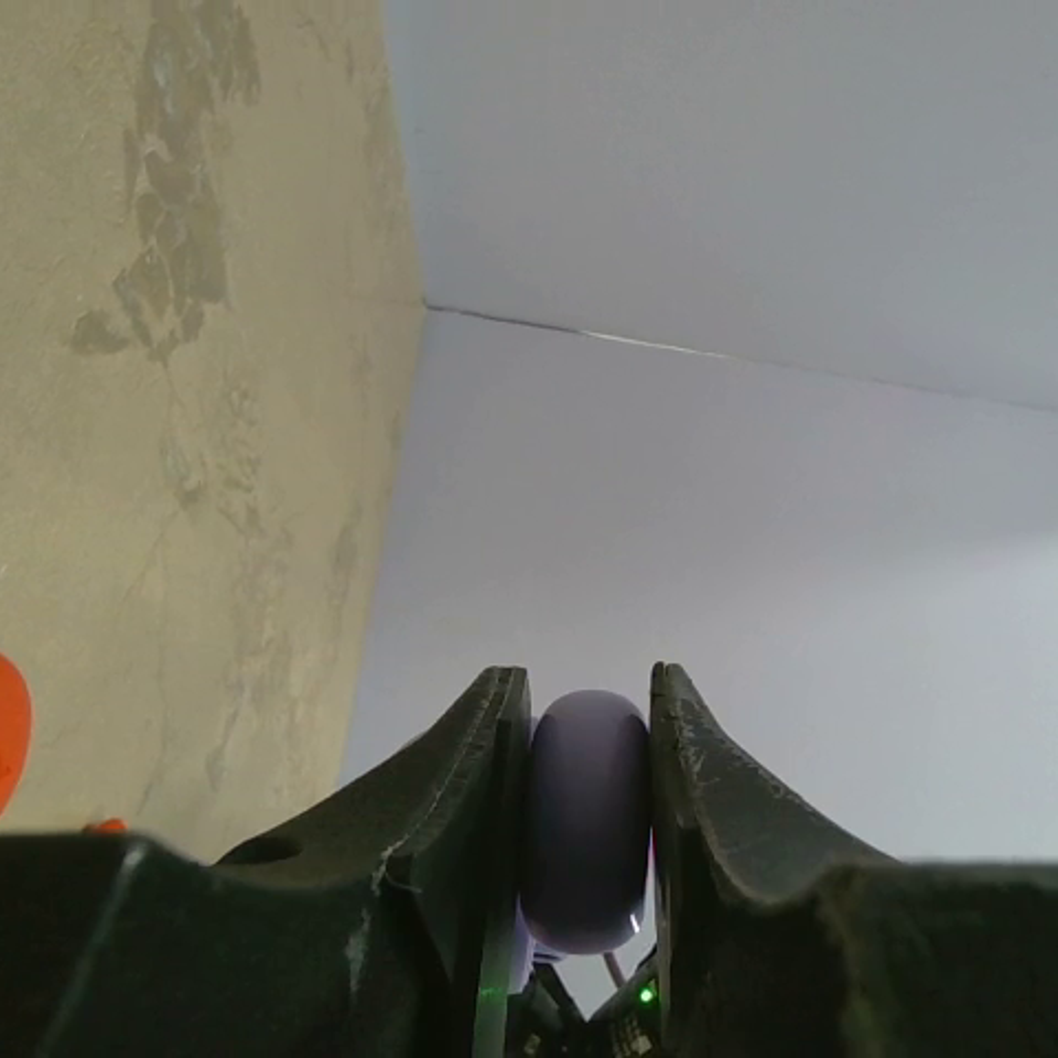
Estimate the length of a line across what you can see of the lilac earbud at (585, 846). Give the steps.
Real size ≈ 3.9 cm
Edges: (578, 954), (597, 690)
Apparent size = sqrt((597 - 578)^2 + (954 - 690)^2) = 265 px
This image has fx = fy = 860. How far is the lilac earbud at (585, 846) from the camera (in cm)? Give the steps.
Distance from the camera = focal length * real size / apparent size = 860 * 3.9 / 265 = 12.7 cm
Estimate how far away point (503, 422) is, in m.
0.909
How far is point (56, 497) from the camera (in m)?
0.246
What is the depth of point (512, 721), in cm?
11.6
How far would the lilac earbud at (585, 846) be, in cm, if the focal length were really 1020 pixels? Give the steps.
Distance from the camera = focal length * real size / apparent size = 1020 * 3.9 / 265 = 15.0 cm
